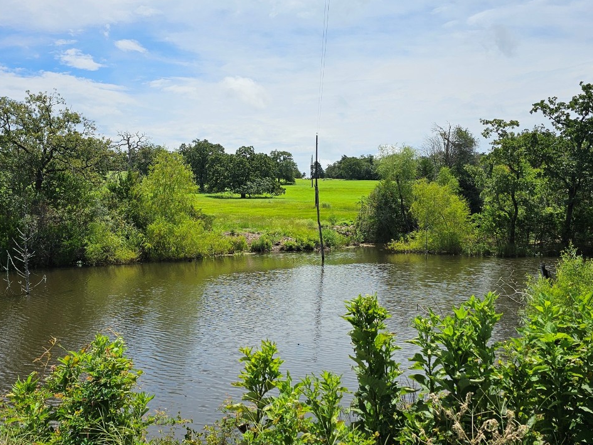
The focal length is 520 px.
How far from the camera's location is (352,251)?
43676 mm

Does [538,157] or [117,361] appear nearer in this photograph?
[117,361]

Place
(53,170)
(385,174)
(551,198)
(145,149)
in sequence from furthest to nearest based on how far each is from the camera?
(145,149)
(385,174)
(551,198)
(53,170)

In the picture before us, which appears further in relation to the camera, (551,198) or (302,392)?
(551,198)

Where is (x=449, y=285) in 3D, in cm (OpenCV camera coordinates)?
(742, 306, 2563)

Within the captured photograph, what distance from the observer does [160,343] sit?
15937mm

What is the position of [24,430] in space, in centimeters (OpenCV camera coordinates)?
(-308, 235, 569)

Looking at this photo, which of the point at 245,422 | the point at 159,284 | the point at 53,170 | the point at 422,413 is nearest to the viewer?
the point at 422,413

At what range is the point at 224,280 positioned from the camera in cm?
2860

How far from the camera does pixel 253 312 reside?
2047cm

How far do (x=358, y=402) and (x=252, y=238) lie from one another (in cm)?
3914

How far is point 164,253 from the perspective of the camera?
3666 cm

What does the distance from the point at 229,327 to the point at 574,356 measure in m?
14.1

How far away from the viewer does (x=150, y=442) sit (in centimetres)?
692

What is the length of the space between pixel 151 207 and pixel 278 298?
1756 cm

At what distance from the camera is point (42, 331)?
1717 centimetres

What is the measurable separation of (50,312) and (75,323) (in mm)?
2518

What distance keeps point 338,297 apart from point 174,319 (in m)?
7.69

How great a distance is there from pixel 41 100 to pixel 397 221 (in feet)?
99.5

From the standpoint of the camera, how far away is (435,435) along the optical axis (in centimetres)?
534

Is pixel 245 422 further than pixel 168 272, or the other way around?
pixel 168 272

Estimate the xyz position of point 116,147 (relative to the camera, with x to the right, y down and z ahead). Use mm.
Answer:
(-12628, -5270, 35845)

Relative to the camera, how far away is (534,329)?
227 inches
